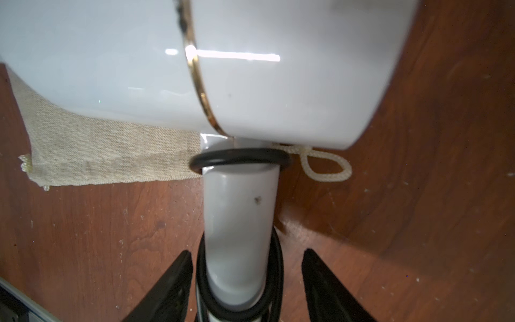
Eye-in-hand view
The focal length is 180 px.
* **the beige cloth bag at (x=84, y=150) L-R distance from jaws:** 0.131 meters to the left
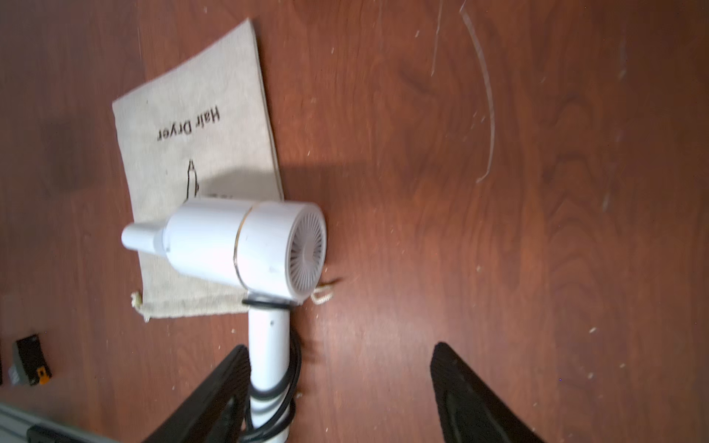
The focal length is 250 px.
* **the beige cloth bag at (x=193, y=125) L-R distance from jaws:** 0.159 meters to the left
